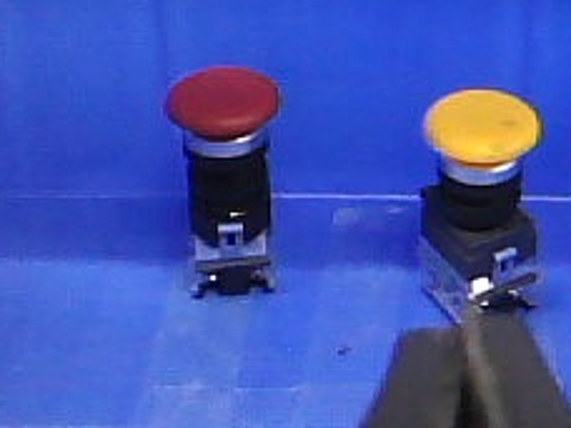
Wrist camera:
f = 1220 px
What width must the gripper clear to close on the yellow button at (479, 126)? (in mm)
around 38 millimetres
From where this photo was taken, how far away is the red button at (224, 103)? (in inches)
around 16 inches
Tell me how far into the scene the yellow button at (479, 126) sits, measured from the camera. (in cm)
around 39 centimetres
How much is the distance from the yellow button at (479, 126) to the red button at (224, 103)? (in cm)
around 9 centimetres
